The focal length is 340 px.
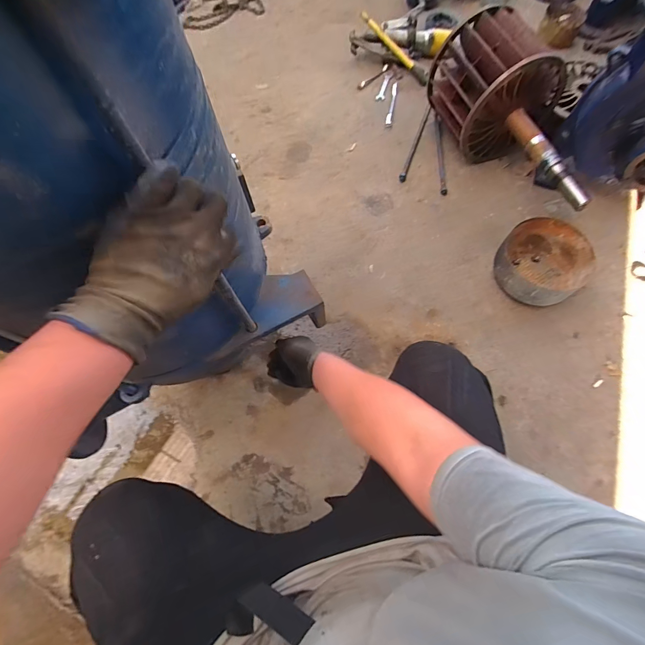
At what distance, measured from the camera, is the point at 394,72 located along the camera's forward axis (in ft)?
4.725

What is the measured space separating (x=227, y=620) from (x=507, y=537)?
14.80 inches

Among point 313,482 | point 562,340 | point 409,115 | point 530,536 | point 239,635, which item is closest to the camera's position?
point 530,536

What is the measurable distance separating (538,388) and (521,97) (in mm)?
882

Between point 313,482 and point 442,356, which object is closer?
point 442,356

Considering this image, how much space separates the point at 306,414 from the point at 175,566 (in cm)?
50.9

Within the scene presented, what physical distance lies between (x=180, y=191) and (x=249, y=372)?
742 millimetres

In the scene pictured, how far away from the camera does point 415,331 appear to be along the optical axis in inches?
39.51

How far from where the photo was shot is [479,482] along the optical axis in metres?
0.304

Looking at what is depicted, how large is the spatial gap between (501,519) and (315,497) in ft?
2.222

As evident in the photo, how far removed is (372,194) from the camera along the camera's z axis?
1.218 metres

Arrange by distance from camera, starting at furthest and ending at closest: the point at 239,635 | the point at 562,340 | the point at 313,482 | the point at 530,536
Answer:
the point at 562,340
the point at 313,482
the point at 239,635
the point at 530,536

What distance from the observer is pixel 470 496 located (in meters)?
0.300

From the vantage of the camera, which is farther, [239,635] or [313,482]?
[313,482]

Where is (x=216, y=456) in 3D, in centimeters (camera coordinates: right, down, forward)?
(-27.9, 35.7, 90.8)

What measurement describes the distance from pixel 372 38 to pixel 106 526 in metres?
1.777

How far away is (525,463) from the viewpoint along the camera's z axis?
2.987 feet

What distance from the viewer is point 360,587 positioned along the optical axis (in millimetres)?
416

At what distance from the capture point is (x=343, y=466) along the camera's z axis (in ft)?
2.923

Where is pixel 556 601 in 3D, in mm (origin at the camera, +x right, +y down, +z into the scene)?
(145, 172, 198)

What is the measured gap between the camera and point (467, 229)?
116.4 cm

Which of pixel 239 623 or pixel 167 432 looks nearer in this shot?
pixel 239 623

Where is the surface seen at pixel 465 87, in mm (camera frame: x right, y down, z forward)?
(446, -723, 1062)
